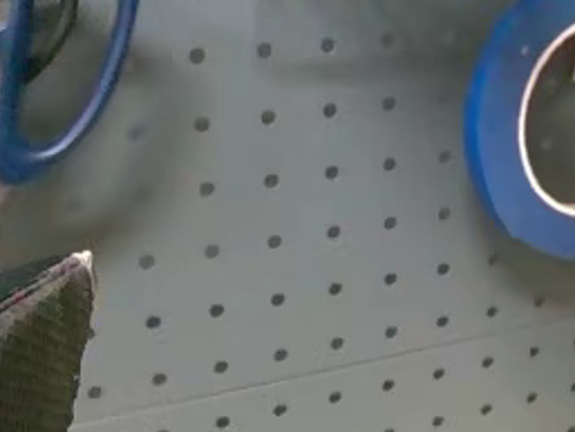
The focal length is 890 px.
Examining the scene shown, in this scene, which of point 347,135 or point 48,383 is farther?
point 347,135

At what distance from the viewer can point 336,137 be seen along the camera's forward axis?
1.089 feet

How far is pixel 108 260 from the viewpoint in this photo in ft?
1.05

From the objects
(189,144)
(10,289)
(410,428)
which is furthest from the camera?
(410,428)

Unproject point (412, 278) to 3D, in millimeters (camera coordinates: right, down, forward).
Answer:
(52, 26, 367)

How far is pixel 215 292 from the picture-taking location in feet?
1.11

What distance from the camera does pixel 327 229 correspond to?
0.34 m

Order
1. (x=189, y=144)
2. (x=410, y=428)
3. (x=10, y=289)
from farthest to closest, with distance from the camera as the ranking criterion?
(x=410, y=428), (x=189, y=144), (x=10, y=289)

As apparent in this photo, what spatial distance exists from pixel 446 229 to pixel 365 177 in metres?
0.05

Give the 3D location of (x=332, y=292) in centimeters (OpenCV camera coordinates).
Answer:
(1.8, 3.1, 35.9)

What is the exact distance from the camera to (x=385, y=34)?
1.063 feet

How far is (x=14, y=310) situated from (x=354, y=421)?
1.033ft

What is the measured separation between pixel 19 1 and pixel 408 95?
150 mm

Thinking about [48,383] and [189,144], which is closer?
[48,383]

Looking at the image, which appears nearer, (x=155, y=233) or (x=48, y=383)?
(x=48, y=383)

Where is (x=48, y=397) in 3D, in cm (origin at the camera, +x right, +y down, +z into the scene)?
(-2.4, 1.8, 9.0)

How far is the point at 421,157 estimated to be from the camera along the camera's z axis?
0.35 m

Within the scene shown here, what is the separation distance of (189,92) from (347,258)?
0.10 m

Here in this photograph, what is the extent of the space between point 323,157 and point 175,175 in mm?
57

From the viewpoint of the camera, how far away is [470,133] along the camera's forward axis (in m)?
0.34

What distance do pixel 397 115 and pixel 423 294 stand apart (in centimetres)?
8.1

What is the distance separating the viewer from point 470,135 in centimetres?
33.8

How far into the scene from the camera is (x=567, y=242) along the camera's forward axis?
368 mm
